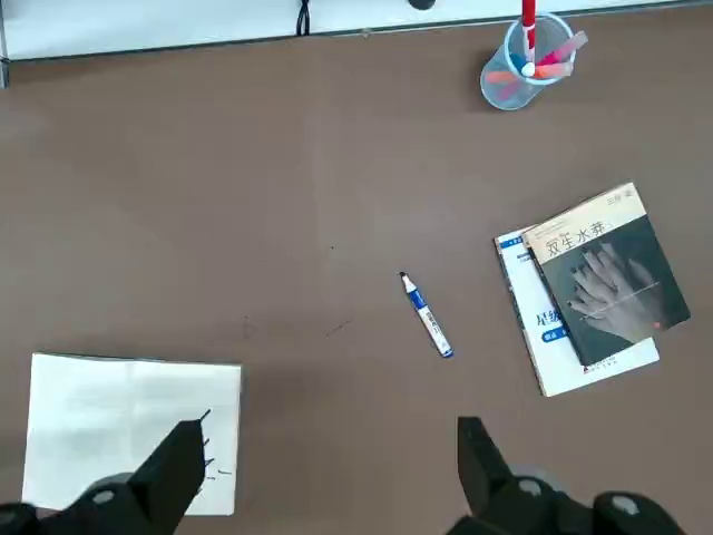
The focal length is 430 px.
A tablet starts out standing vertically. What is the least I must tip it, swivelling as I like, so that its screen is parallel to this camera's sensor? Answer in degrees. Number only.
89
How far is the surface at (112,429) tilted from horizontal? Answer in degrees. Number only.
1
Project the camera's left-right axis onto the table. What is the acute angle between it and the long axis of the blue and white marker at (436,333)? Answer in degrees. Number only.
61
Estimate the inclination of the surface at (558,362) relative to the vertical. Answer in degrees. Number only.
89
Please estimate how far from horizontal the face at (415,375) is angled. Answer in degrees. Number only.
0
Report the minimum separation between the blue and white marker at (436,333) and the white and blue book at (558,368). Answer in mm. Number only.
104
